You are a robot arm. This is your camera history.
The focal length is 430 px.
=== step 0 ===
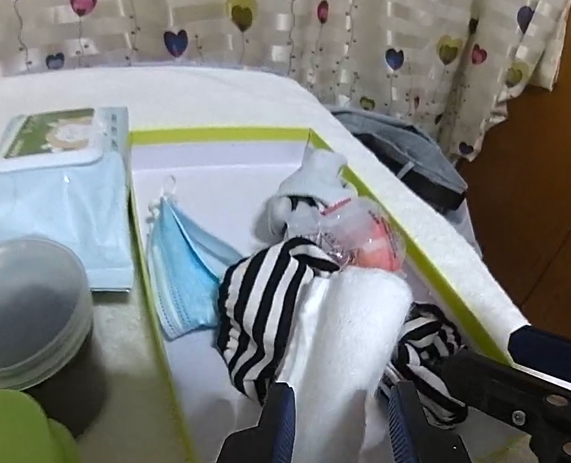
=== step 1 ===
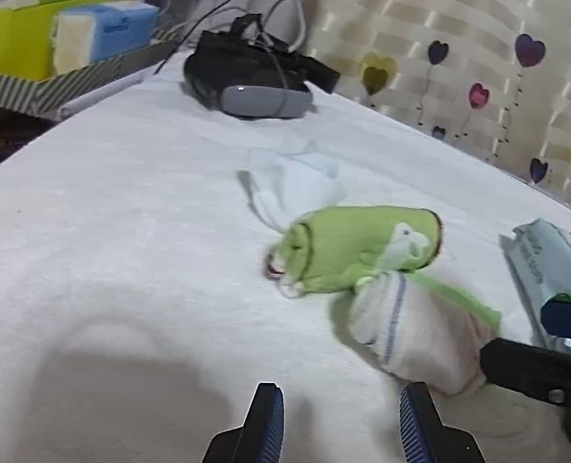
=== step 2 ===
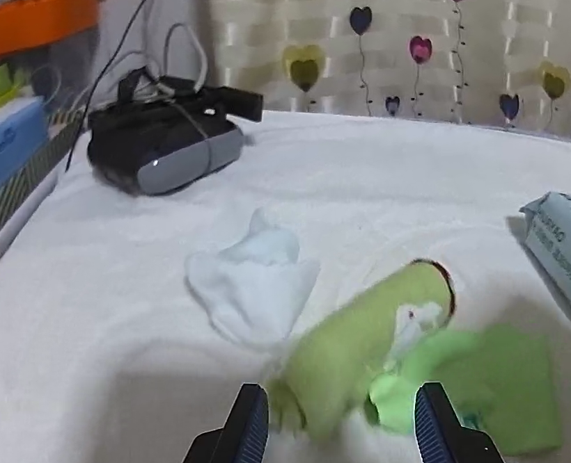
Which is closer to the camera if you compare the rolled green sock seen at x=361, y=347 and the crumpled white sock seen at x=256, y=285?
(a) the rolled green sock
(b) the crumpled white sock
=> a
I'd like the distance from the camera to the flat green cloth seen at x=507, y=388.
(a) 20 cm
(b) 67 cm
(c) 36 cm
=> a
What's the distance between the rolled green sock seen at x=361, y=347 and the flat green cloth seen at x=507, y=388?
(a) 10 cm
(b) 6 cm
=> a
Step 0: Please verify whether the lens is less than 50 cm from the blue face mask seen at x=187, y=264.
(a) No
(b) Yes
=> b
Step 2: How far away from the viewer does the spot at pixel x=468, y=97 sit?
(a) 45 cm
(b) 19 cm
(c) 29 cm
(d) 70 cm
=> d
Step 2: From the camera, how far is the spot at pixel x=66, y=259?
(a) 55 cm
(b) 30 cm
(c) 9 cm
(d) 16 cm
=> b
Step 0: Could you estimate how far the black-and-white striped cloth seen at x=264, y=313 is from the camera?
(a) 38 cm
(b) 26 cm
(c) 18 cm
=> c
